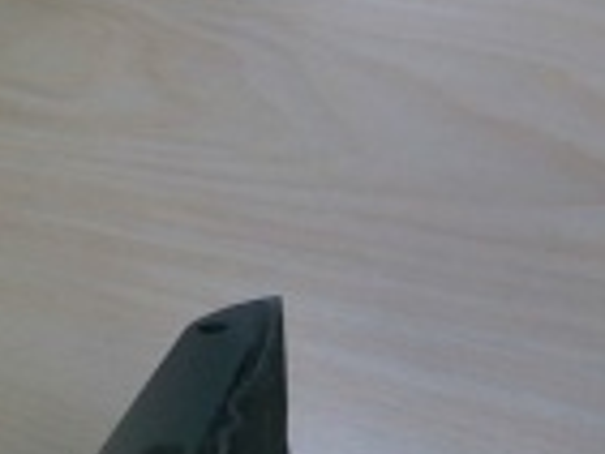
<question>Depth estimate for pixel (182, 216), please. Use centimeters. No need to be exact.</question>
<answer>19</answer>
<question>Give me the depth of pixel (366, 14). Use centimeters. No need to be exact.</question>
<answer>22</answer>
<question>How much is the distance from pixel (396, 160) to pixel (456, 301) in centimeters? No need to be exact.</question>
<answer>4</answer>
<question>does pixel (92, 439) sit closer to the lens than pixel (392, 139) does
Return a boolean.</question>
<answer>true</answer>
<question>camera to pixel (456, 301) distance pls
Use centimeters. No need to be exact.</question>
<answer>17</answer>
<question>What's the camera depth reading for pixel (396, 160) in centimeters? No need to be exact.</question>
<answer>19</answer>
